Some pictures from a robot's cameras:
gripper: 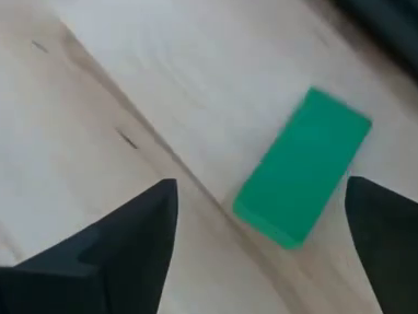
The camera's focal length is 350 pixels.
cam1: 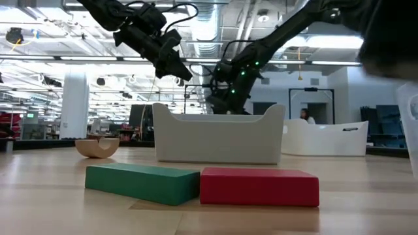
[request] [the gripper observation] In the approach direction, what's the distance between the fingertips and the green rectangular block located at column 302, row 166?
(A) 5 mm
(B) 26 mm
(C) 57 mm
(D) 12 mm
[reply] (B) 26 mm
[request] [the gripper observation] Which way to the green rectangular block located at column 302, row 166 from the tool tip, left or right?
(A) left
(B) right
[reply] (B) right
